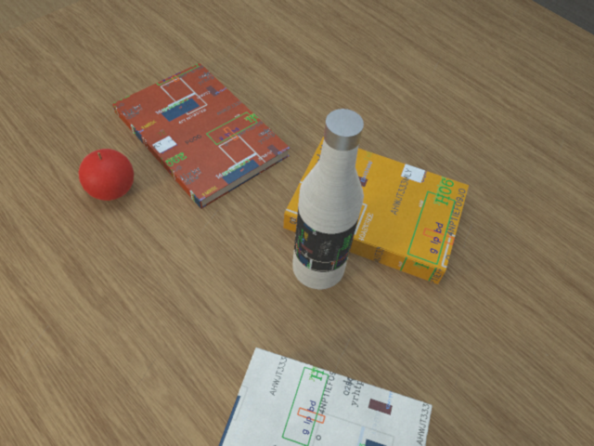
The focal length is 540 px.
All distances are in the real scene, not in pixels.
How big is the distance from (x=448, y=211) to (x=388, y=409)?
0.259m

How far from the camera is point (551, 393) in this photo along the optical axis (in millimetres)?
547

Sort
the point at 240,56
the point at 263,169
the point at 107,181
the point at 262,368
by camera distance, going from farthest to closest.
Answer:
the point at 240,56, the point at 263,169, the point at 107,181, the point at 262,368

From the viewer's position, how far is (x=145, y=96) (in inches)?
28.65

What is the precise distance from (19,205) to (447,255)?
0.500 m

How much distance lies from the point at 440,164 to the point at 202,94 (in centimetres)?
33.5

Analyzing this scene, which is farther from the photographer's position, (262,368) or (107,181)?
(107,181)

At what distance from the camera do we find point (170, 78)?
750 millimetres

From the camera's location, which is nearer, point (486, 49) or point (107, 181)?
point (107, 181)

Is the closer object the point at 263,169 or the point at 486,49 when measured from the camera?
the point at 263,169

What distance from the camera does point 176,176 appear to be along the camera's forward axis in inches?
25.86

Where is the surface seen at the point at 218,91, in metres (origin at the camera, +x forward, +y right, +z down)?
(0.741, -0.108, -0.181)

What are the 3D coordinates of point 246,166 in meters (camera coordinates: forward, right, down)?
(0.669, -0.063, -0.070)

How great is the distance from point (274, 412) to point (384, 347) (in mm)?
154

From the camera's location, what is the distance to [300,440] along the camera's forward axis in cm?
45.2

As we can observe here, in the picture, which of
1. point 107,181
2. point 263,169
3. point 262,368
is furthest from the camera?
point 263,169

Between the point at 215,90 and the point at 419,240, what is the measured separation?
1.144ft

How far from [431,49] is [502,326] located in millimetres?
465

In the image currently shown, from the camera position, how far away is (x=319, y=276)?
574 millimetres

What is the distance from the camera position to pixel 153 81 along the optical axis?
768mm

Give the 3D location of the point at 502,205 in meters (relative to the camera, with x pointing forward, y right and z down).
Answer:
(0.679, 0.261, -0.022)

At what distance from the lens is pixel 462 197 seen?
644 mm

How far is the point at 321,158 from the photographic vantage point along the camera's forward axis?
45.3 cm
